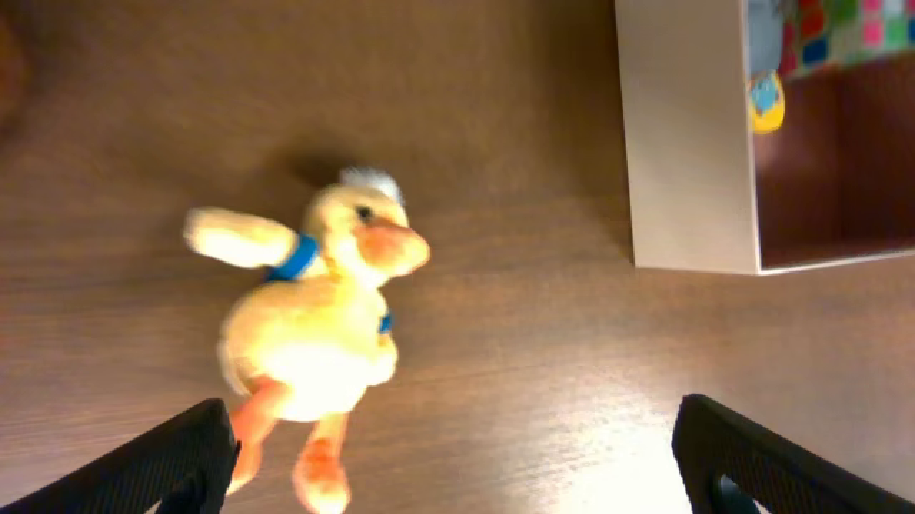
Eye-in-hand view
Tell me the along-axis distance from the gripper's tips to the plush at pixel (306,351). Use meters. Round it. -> 0.08 m along the approach axis.
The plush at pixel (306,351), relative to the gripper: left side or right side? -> Pretty sure it's left.
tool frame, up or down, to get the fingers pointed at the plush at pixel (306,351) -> Move the gripper down.
